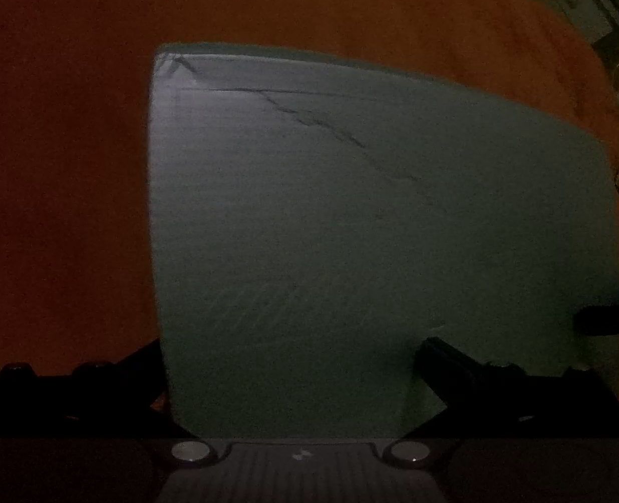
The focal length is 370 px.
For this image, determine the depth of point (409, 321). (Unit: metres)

0.123

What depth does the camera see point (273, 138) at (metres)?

0.105

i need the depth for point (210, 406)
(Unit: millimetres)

104

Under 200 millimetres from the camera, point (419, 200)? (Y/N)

Y

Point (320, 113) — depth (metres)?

0.110

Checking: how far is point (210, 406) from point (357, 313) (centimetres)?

5.4

